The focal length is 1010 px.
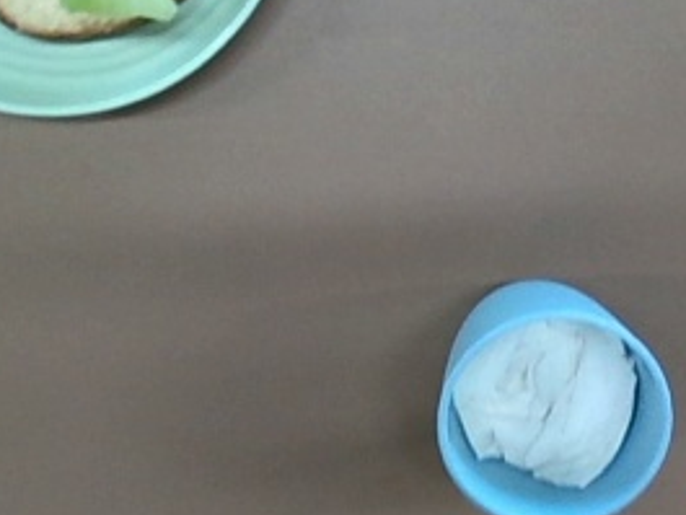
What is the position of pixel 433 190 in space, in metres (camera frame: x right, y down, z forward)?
(0.038, -0.027, 0.421)

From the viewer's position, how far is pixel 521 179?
41.7 centimetres

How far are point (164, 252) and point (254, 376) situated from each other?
65 millimetres

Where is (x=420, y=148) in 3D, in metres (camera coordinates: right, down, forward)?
(0.032, -0.043, 0.418)

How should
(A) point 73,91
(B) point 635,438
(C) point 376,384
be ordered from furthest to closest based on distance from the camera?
(C) point 376,384 > (A) point 73,91 > (B) point 635,438

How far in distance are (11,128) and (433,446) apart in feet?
0.72

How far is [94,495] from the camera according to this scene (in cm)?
45.9

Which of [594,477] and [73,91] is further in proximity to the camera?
[73,91]

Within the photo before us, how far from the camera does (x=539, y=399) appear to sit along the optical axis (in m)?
0.36

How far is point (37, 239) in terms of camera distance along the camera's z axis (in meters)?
0.44

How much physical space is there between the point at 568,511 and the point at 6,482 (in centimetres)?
25.9

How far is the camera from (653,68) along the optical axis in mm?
404

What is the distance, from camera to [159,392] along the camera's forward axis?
17.60 inches

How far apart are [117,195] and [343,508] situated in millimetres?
167

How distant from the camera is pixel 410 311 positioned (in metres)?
0.43

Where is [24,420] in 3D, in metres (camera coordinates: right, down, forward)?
(-0.140, 0.073, 0.454)

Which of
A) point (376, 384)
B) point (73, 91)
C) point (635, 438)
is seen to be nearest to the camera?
point (635, 438)

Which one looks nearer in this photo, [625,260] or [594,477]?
[594,477]

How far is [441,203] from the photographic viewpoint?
0.42m

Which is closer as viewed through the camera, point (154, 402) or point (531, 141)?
point (531, 141)

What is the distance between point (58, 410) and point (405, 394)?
153 mm

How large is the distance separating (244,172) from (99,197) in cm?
6.1

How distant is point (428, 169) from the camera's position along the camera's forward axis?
41.9 cm
